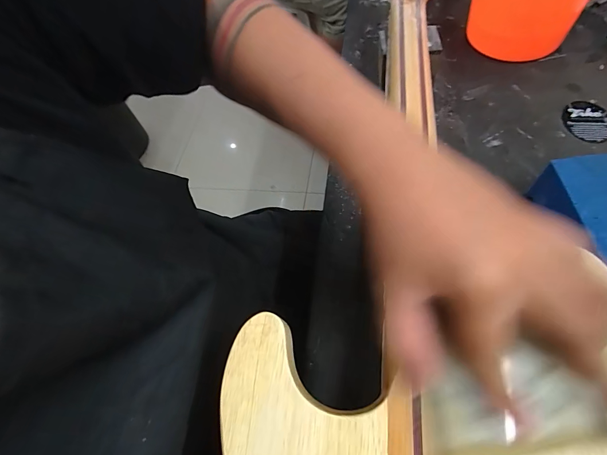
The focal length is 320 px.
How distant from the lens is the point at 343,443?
0.201 m

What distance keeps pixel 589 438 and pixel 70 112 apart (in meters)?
0.368

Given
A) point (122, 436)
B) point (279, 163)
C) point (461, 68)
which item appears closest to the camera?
point (122, 436)

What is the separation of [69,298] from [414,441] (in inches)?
8.15

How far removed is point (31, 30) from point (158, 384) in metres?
0.227

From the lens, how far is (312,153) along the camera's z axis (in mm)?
1229

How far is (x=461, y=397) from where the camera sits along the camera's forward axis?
0.199 metres

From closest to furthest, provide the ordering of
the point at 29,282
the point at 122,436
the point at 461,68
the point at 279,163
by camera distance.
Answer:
the point at 29,282 → the point at 122,436 → the point at 461,68 → the point at 279,163

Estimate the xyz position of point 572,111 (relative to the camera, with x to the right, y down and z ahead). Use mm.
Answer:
(323, -139, 362)

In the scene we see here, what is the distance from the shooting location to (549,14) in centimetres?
35.0

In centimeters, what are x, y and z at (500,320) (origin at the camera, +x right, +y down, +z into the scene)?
(10.7, 5.0, 17.0)

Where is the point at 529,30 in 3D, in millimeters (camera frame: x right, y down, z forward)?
(278, -241, 371)

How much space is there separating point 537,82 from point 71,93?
496 millimetres

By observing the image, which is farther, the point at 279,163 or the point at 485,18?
the point at 279,163

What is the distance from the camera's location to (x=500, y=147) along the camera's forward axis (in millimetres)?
359

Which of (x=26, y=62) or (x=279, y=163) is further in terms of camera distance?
(x=279, y=163)

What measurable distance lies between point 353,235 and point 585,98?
341mm

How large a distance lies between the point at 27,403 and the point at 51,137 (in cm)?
14.2

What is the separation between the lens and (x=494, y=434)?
0.619ft

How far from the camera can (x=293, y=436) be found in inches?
8.09

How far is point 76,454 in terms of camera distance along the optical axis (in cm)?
19.5

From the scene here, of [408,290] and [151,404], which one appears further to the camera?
[151,404]

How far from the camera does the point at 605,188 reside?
254mm
